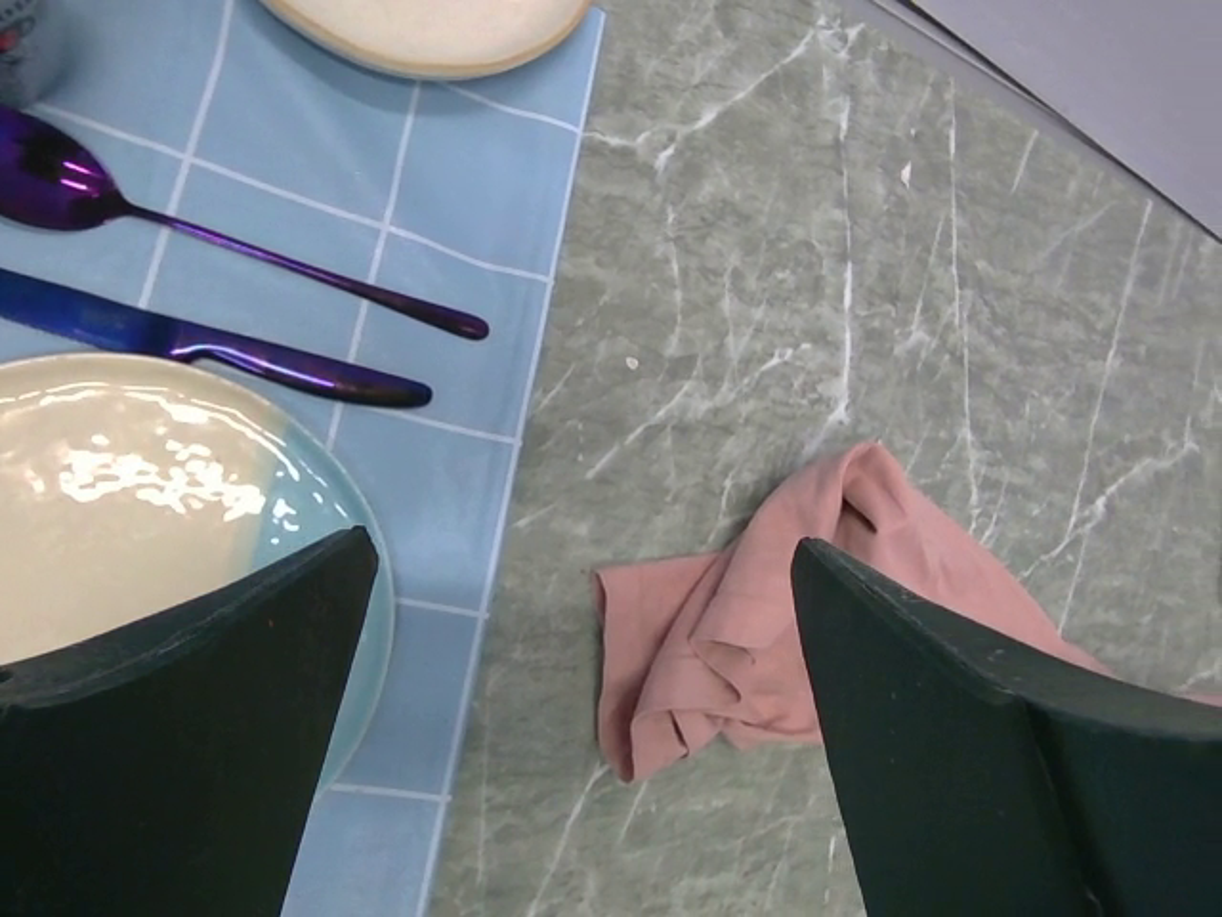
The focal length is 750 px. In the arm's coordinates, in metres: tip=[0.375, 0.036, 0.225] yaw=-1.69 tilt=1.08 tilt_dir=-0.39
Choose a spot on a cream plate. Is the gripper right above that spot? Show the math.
Cream plate: pixel (155, 482)
Spot straight below the gripper: (392, 556)
Error right in the image: about -0.094 m
Error up in the image: about 0.027 m
Image right, in the arm's axes = (cos(yaw), sin(yaw)) = (cos(-1.69), sin(-1.69)) = (-0.119, -0.993)
Image up, in the arm's axes = (-sin(yaw), cos(yaw)) = (0.993, -0.119)
Move = error right * image right + error up * image up = -0.094 * (-0.119, -0.993) + 0.027 * (0.993, -0.119) = (0.038, 0.090) m
Goal = tip + move = (0.375, 0.036) + (0.038, 0.090) = (0.413, 0.126) m
Distance to move = sqrt(0.038^2 + 0.090^2) = 0.098 m
Lined up (within 0.02 m)? 0.098 >= 0.02, so no
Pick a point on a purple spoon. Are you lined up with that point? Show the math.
Purple spoon: pixel (58, 186)
Spot straight below the gripper: (392, 556)
Error right in the image: about -0.132 m
Error up in the image: about 0.132 m
Image right, in the arm's axes = (cos(yaw), sin(yaw)) = (cos(-1.69), sin(-1.69)) = (-0.119, -0.993)
Image up, in the arm's axes = (-sin(yaw), cos(yaw)) = (0.993, -0.119)
Move = error right * image right + error up * image up = -0.132 * (-0.119, -0.993) + 0.132 * (0.993, -0.119) = (0.147, 0.115) m
Goal = tip + move = (0.375, 0.036) + (0.147, 0.115) = (0.522, 0.151) m
Distance to move = sqrt(0.147^2 + 0.115^2) = 0.187 m
Lined up (within 0.02 m)? 0.187 >= 0.02, so no
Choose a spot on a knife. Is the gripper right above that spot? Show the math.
Knife: pixel (83, 316)
Spot straight below the gripper: (392, 556)
Error right in the image: about -0.124 m
Error up in the image: about 0.091 m
Image right, in the arm's axes = (cos(yaw), sin(yaw)) = (cos(-1.69), sin(-1.69)) = (-0.119, -0.993)
Image up, in the arm's axes = (-sin(yaw), cos(yaw)) = (0.993, -0.119)
Move = error right * image right + error up * image up = -0.124 * (-0.119, -0.993) + 0.091 * (0.993, -0.119) = (0.105, 0.112) m
Goal = tip + move = (0.375, 0.036) + (0.105, 0.112) = (0.480, 0.148) m
Distance to move = sqrt(0.105^2 + 0.112^2) = 0.154 m
Lined up (within 0.02 m)? 0.154 >= 0.02, so no
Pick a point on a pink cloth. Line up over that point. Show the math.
Pink cloth: pixel (701, 654)
Spot straight below the gripper: (392, 556)
Error right in the image: about 0.146 m
Error up in the image: about -0.046 m
Image right, in the arm's axes = (cos(yaw), sin(yaw)) = (cos(-1.69), sin(-1.69)) = (-0.119, -0.993)
Image up, in the arm's axes = (-sin(yaw), cos(yaw)) = (0.993, -0.119)
Move = error right * image right + error up * image up = 0.146 * (-0.119, -0.993) + (-0.046) * (0.993, -0.119) = (-0.063, -0.140) m
Goal = tip + move = (0.375, 0.036) + (-0.063, -0.140) = (0.312, -0.104) m
Distance to move = sqrt((-0.063)^2 + (-0.140)^2) = 0.154 m
Lined up to begin with (within 0.02 m)? 0.154 >= 0.02, so no
